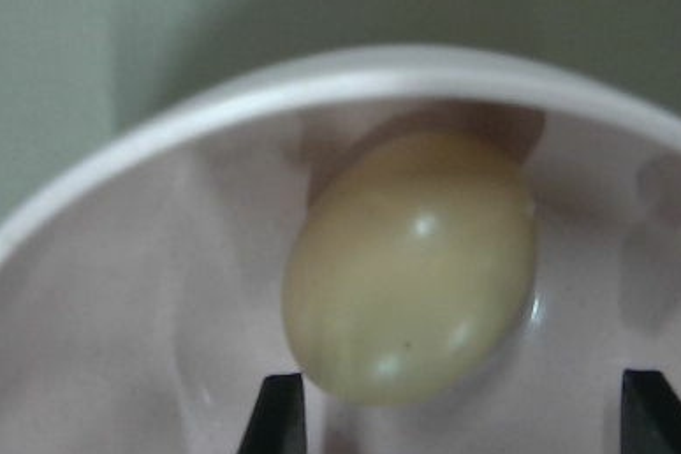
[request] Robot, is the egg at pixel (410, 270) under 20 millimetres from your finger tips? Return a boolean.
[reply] false
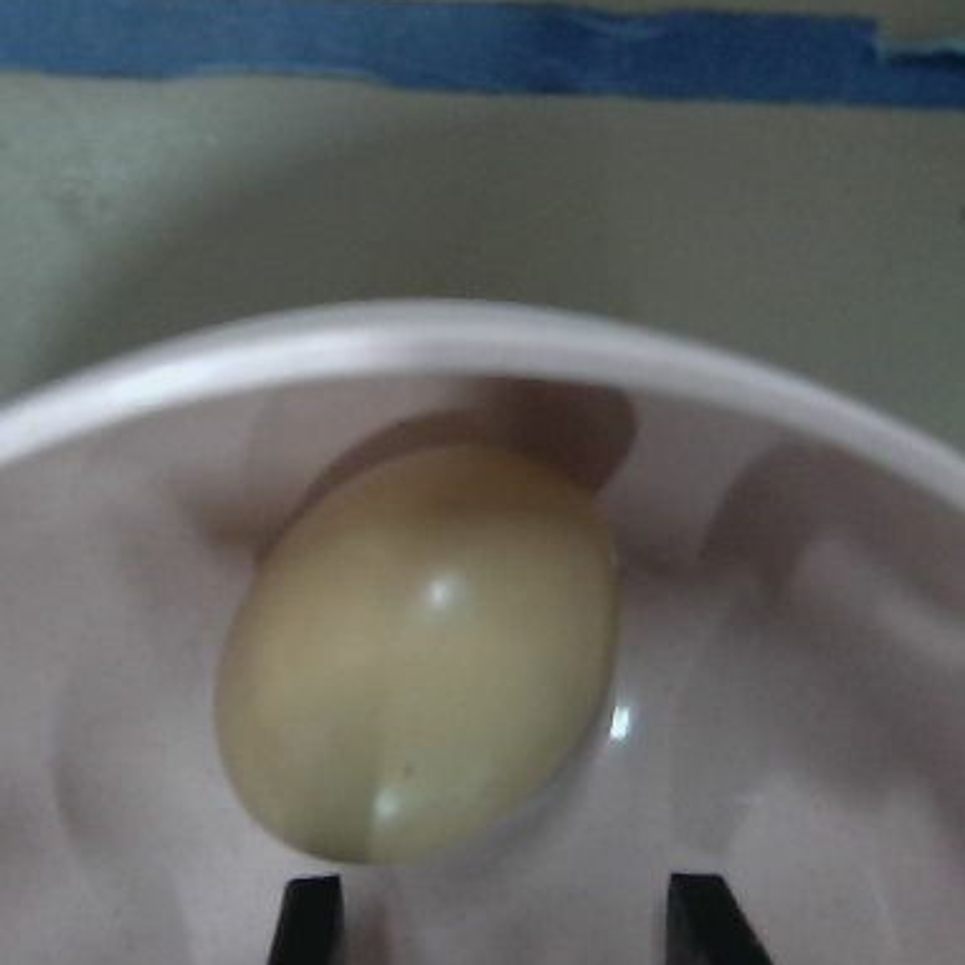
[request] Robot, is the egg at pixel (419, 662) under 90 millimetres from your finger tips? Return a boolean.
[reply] true
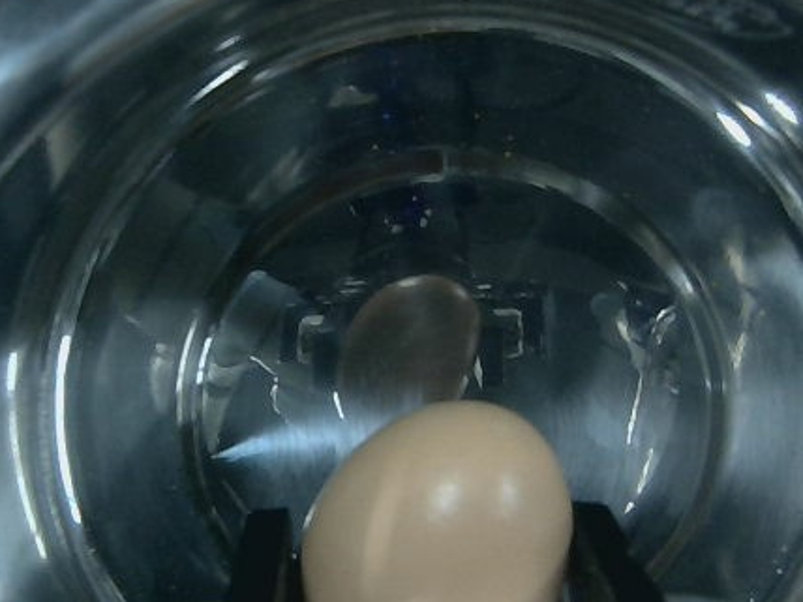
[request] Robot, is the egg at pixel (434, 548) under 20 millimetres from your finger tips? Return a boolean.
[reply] false
